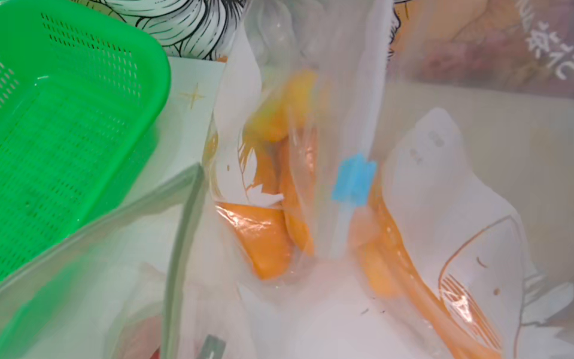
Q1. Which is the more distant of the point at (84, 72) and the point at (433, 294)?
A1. The point at (84, 72) is the more distant one.

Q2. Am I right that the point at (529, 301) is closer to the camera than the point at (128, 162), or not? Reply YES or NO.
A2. YES

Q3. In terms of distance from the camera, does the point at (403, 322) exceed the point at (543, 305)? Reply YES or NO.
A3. YES

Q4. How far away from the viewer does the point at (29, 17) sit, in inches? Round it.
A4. Around 17 inches.

